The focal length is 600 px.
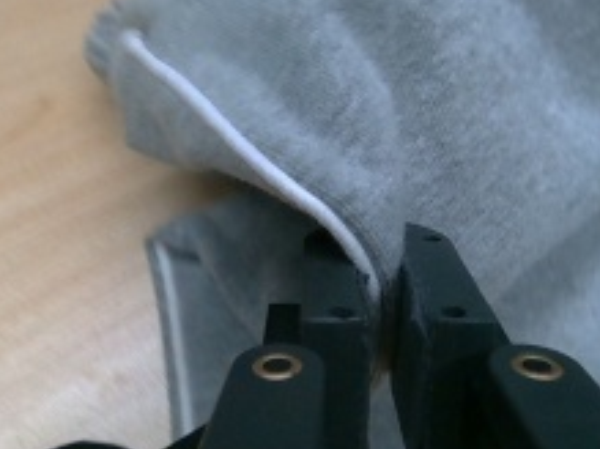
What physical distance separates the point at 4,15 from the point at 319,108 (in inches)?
6.44

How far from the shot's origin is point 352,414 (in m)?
0.080

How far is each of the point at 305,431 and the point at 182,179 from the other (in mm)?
126

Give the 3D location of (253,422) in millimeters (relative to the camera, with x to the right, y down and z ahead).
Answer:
(-5, 21, 63)

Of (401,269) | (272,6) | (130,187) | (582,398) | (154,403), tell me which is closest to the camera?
(582,398)

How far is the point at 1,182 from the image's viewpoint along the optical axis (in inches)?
7.05

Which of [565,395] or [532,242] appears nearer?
[565,395]

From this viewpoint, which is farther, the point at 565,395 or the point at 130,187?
the point at 130,187

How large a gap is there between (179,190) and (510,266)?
0.312 feet

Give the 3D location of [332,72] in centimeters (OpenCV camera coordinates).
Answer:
(0.6, -2.8, 11.0)

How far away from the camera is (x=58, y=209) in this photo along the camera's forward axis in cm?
17.4

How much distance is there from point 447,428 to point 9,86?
0.182 m

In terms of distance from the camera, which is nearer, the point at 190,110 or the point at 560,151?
the point at 190,110

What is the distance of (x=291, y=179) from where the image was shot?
0.099 meters

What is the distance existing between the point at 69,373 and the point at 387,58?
4.21 inches

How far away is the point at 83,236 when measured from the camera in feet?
0.552

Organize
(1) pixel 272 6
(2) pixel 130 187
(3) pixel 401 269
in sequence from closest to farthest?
1. (3) pixel 401 269
2. (1) pixel 272 6
3. (2) pixel 130 187

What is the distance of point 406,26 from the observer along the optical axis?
0.121 metres

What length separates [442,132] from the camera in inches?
4.92

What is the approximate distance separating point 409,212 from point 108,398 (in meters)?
0.086

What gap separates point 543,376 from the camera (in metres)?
0.069

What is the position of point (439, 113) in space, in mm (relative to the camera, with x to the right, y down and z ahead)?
(29, -23, 125)

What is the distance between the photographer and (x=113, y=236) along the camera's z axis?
168 mm
